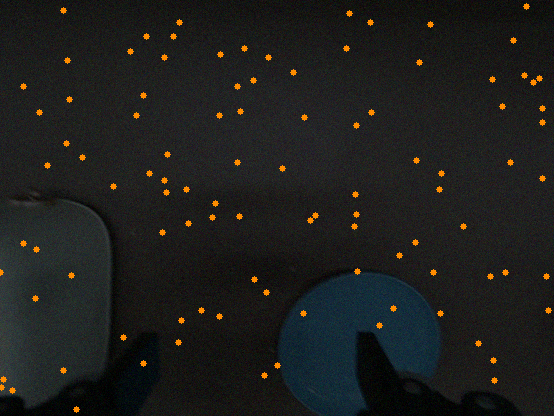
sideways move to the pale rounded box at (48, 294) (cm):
18.4 left
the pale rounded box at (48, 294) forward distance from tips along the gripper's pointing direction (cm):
11.2
